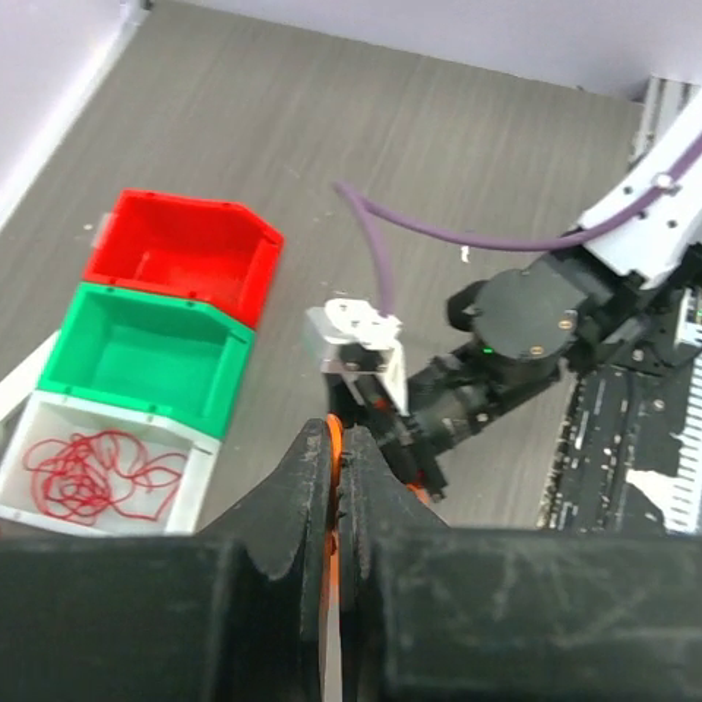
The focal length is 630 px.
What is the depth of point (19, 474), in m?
0.59
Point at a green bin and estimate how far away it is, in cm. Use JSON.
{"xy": [149, 351], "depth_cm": 70.2}
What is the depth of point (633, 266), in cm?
39.6
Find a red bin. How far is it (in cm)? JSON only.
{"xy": [185, 247], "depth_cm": 75.3}
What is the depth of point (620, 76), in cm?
81.1
